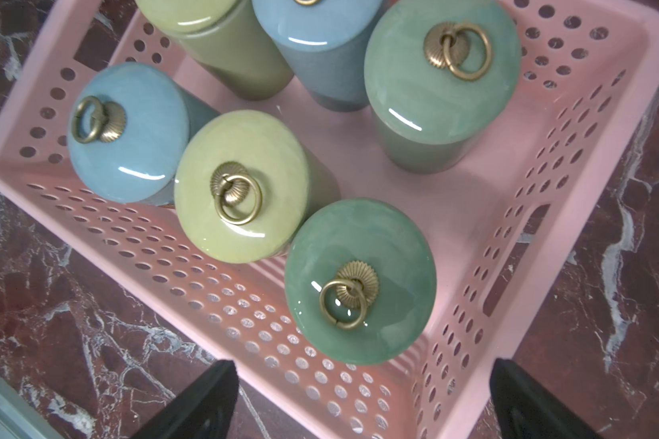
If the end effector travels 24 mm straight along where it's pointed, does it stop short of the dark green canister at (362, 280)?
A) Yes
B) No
A
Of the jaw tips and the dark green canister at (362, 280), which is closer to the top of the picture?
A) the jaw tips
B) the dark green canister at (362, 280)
B
